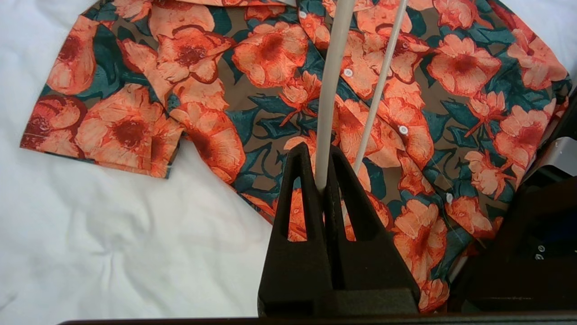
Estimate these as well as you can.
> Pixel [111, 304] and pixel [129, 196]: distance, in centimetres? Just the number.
11.2
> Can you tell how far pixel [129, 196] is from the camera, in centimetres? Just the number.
32.6
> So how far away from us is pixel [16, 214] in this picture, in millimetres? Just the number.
305
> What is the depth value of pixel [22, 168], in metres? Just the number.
0.318
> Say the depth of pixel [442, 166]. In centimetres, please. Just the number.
37.6
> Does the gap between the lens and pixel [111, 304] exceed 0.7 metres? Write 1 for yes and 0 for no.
0
